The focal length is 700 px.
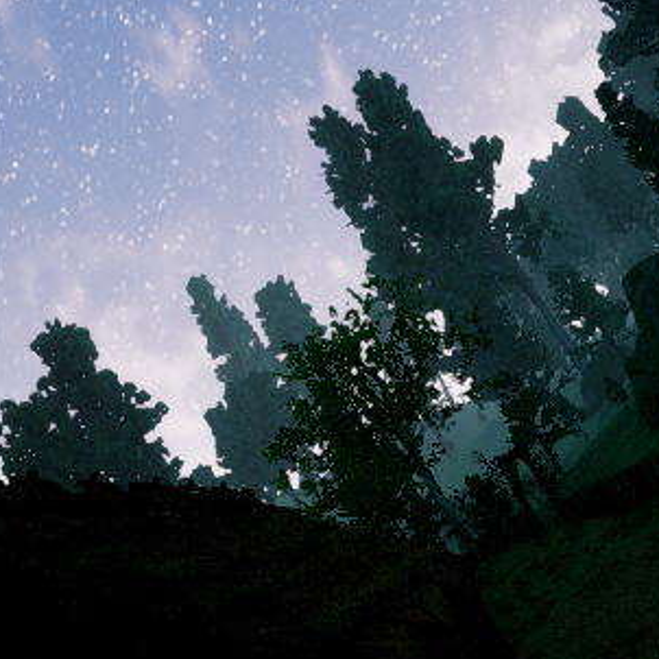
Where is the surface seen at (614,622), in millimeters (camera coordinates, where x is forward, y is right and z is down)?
(16890, 7289, 7379)

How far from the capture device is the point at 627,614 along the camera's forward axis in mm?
16669

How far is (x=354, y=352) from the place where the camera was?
120ft

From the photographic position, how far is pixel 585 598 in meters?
19.1

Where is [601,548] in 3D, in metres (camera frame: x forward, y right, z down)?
(21.03, 8.65, 6.85)

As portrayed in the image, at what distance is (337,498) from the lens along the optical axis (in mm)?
59491

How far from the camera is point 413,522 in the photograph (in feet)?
207

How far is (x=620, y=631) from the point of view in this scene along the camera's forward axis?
1627 cm

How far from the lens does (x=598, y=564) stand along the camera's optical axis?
20278mm

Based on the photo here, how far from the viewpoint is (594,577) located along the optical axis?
19951mm

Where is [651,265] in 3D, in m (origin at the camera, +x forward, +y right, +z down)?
(61.21, 30.08, -6.00)

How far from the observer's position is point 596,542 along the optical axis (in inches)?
884
